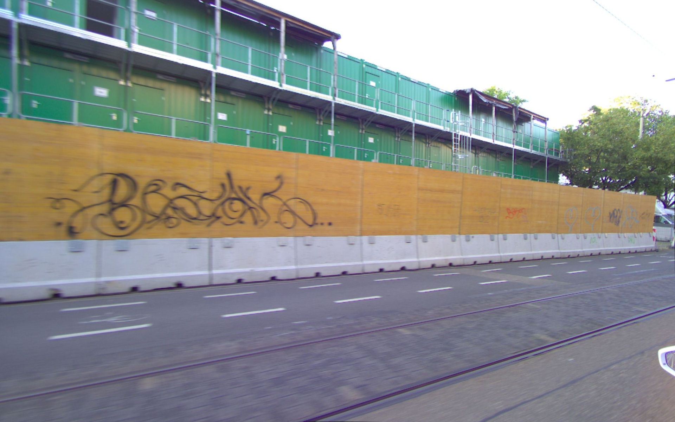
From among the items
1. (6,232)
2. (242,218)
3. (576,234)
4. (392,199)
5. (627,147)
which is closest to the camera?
(6,232)

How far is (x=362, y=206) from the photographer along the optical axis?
31.9ft

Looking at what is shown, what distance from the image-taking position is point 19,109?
9.57 metres

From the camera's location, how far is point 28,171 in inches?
236

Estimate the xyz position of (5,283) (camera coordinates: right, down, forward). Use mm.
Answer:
(-5622, 1122, 5810)

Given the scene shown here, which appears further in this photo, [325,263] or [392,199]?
[392,199]

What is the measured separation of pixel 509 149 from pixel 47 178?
25945 millimetres

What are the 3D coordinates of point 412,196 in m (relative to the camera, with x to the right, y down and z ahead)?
(2.23, -0.50, 10.58)

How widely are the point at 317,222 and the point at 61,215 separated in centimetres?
526

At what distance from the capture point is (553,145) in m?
29.7

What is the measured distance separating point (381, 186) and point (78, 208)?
704 centimetres

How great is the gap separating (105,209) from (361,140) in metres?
12.3

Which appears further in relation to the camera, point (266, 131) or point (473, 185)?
point (266, 131)

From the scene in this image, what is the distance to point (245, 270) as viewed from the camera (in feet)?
25.8

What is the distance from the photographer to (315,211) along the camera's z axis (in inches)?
354

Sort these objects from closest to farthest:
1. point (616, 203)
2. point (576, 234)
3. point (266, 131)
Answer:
point (266, 131) → point (576, 234) → point (616, 203)

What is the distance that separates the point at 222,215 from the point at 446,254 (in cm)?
716

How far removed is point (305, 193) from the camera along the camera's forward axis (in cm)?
878

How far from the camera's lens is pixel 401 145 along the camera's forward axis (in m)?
18.6

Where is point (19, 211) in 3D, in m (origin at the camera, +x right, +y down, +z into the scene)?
(-5.54, -0.03, 5.98)

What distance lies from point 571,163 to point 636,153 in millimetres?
4440

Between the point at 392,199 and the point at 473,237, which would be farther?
the point at 473,237

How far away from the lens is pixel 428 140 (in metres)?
19.8
